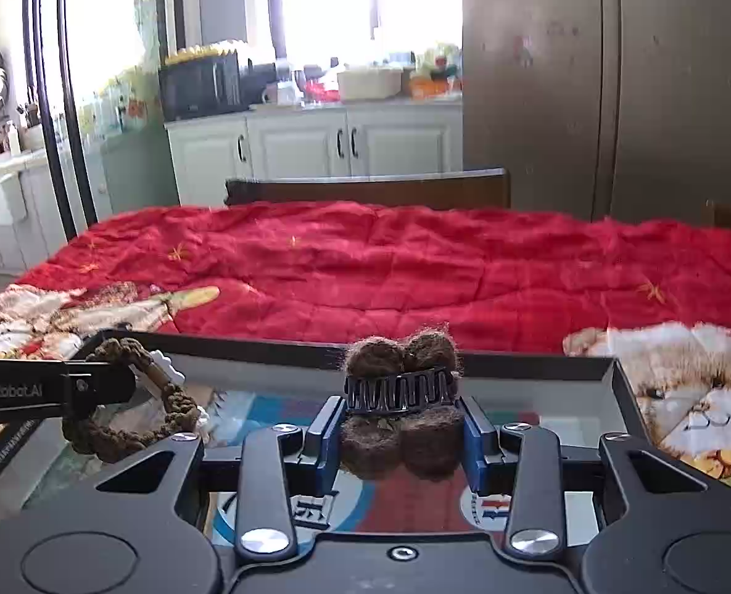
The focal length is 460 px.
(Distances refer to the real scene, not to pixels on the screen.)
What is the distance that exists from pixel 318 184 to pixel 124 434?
22.38 inches

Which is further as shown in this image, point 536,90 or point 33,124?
point 33,124

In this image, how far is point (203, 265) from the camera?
443mm

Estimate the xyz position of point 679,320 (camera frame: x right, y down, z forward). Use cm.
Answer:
(23.6, 1.8, 28.8)

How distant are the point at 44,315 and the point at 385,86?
1622mm

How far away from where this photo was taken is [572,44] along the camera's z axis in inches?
40.08

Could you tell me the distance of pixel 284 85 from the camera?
1.796 metres

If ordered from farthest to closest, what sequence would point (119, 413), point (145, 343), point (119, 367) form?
point (145, 343), point (119, 413), point (119, 367)

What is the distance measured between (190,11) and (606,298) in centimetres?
247.1

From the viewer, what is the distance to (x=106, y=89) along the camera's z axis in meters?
1.687

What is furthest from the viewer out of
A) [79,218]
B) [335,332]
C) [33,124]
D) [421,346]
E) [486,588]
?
[33,124]

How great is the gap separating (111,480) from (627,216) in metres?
1.407

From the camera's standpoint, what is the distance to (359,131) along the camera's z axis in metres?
1.688

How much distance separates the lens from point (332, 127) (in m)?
1.709

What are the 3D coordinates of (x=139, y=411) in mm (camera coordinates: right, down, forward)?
(-138, 68, 249)

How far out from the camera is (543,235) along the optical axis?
0.434 metres

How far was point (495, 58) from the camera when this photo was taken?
3.631ft

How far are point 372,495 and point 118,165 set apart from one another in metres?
2.113

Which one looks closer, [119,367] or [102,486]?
[102,486]

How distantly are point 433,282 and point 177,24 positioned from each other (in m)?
2.357

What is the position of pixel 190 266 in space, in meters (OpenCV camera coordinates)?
(-0.180, -0.031, 0.449)

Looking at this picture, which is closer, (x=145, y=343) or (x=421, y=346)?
(x=421, y=346)

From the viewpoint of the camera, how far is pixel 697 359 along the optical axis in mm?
246
